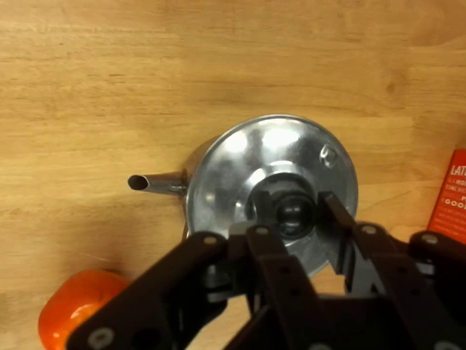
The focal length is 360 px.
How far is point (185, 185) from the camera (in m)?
0.308
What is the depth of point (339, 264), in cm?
14.5
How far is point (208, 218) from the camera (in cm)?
18.7
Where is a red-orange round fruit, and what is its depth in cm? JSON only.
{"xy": [92, 286], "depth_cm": 28.7}
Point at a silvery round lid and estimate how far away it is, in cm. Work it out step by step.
Position in the image: (278, 147)
Opposite edges: (188, 185), (350, 159)
Apparent size = √((350 − 188)² + (185 − 159)²) = 164 px
Physical size ≈ 8.9 cm
Distance = focal length × physical size ÷ apparent size = 360 × 8.9 ÷ 164 = 19.5 cm
